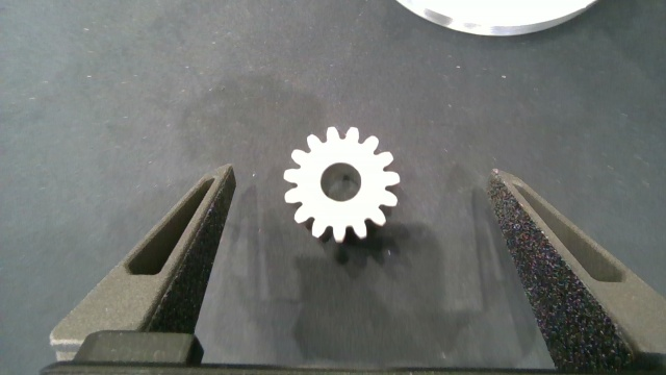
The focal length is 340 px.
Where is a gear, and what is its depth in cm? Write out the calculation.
Pixel: (340, 160)
Endpoints: (341, 139), (341, 241)
Apparent size = 241 - 139 = 102 px
Physical size ≈ 3.8 cm
Distance = focal length * physical size / apparent size = 340 * 3.8 / 102 = 12.7 cm
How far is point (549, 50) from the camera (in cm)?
16.0
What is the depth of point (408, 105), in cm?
15.6
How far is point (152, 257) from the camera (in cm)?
8.6
